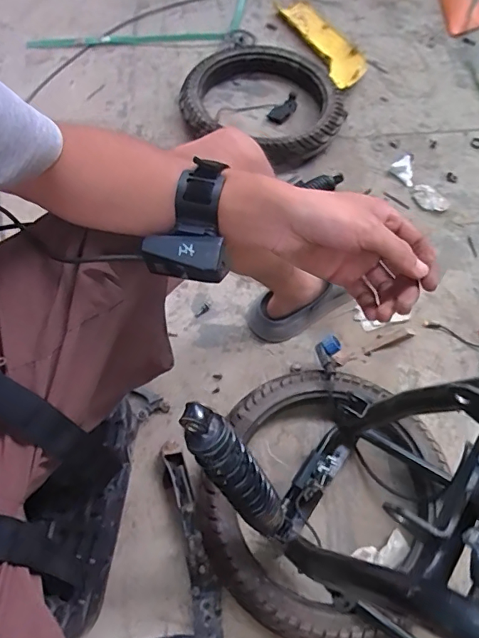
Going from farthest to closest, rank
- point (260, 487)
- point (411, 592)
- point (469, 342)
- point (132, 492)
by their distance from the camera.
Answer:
point (469, 342) → point (132, 492) → point (260, 487) → point (411, 592)

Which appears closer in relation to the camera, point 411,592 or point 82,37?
point 411,592

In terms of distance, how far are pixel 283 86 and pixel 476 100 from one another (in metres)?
0.466

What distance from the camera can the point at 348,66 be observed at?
3.559 feet

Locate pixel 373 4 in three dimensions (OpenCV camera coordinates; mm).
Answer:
(358, -840, 1226)

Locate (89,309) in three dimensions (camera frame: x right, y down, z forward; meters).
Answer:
(-0.137, -0.009, 0.433)

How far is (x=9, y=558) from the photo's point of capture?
0.393 metres

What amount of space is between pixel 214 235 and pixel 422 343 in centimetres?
60.5

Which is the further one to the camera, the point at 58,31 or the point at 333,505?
the point at 58,31

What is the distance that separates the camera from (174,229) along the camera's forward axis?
388 millimetres

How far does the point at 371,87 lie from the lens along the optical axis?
1121mm

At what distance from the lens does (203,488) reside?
678 mm

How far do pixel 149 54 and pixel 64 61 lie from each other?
201mm

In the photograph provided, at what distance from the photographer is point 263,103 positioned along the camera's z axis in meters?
1.069

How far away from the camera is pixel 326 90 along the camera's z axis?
105.1cm

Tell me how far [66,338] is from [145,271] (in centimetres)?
9.5

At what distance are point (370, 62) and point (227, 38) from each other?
355 mm

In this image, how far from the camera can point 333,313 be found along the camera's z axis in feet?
2.841

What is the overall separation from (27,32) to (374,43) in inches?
34.03

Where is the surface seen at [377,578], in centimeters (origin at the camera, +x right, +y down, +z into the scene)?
(10.8, 20.4, 37.2)

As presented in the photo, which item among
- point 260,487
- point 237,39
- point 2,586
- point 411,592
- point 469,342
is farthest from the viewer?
point 237,39

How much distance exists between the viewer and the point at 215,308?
868 millimetres

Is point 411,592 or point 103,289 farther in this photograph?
point 103,289
